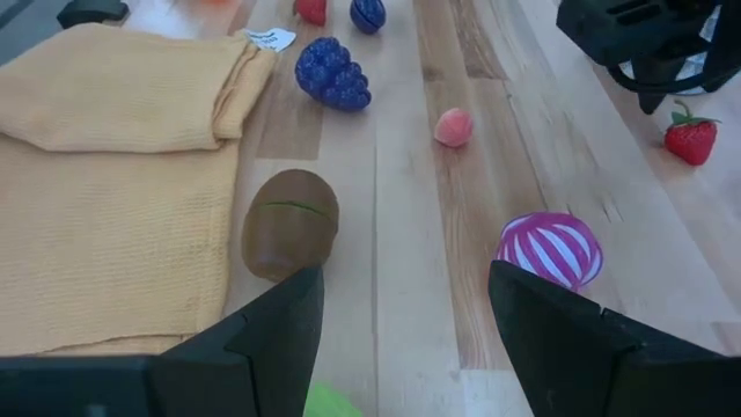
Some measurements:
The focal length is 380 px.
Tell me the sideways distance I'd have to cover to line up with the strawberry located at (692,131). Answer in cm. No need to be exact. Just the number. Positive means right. 24
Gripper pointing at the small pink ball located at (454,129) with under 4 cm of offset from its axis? no
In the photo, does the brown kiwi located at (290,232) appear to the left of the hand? yes
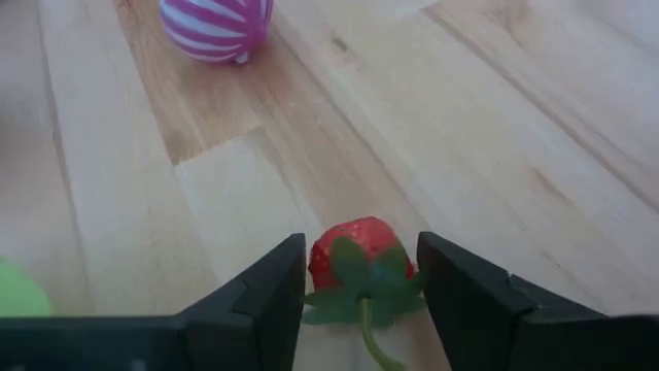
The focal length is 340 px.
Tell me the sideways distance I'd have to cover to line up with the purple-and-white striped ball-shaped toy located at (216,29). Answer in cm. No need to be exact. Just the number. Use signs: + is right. -6
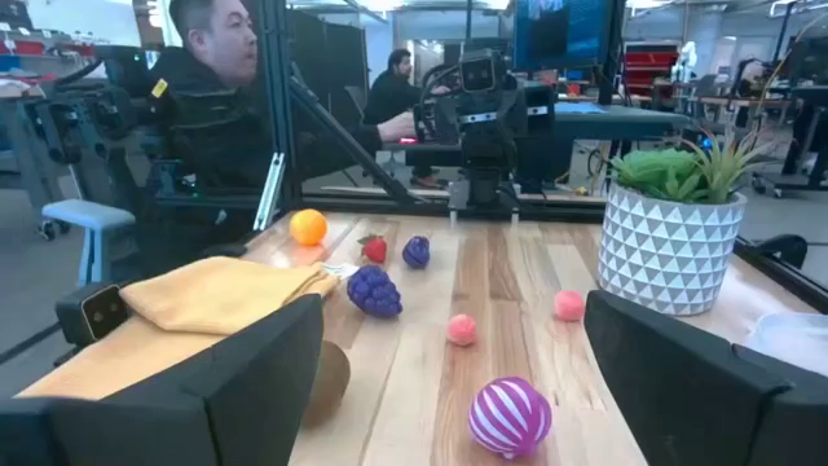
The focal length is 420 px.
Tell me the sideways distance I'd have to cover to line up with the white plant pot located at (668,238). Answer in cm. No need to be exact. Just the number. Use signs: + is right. 25
